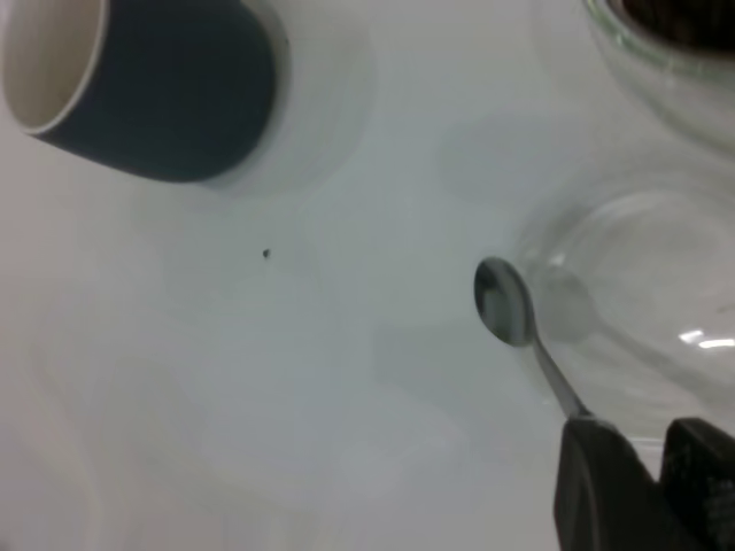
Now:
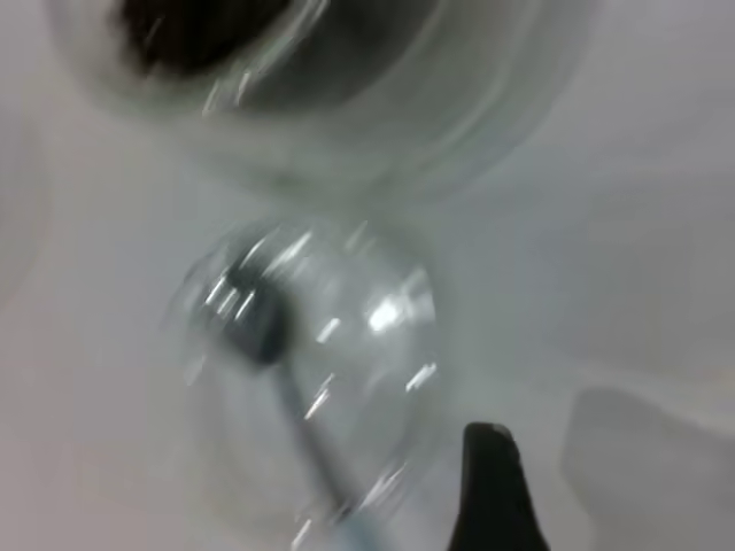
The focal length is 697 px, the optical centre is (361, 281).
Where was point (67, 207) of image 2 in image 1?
[371, 97]
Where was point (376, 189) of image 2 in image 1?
out of view
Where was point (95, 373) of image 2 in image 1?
[382, 259]
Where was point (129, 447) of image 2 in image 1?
[410, 331]
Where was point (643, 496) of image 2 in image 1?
out of view
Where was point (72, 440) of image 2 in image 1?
[348, 314]
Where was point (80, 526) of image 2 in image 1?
[347, 391]
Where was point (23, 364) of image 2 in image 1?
[302, 237]
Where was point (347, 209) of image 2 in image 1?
[711, 149]
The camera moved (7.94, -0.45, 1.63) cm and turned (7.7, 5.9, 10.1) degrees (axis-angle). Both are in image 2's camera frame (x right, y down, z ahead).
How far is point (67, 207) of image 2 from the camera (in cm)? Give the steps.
In image 1: (371, 97)
Lens distortion: small
With the camera's turn undone = (371, 97) rotated by (-7.7, -5.9, -10.1) degrees = (276, 200)
Shift in x = 276 − 67 = 209 px
Pixels from centre = 276 − 361 = -85 px
Depth = (focal length × move right − pixels from centre × move ahead) / shift = (697 × 7.94 − (-85) × 1.63) / 209 = (5534.18 − (-138.55)) / 209 = 5672.73 / 209 = 27.1 cm
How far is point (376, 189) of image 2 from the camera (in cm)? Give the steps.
In image 1: out of view, so can't triangulate
Depth ≈ 20.0 cm
